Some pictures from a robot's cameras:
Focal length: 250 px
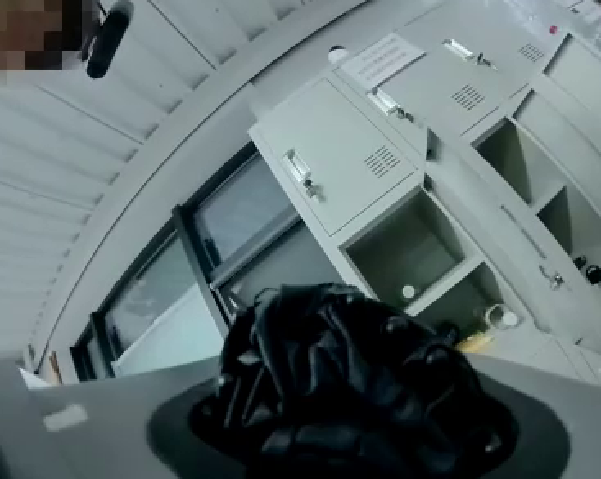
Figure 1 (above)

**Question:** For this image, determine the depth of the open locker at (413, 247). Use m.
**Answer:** around 0.83 m

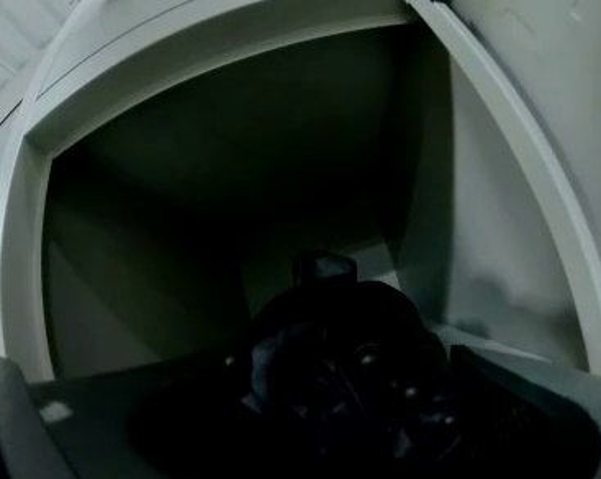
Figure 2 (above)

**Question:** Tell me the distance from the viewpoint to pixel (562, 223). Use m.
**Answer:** around 0.05 m

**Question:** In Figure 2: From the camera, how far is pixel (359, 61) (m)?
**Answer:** around 0.15 m

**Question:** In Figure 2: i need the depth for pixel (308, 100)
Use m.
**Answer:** around 0.19 m

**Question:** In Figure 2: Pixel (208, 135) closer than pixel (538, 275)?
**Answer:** no

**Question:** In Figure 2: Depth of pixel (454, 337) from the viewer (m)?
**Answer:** around 0.19 m

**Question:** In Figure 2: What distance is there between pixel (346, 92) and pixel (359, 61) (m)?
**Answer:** around 0.03 m

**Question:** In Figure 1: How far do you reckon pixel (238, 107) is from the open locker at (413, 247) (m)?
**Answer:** around 1.30 m

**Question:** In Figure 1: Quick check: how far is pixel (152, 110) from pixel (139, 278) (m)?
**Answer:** around 1.38 m

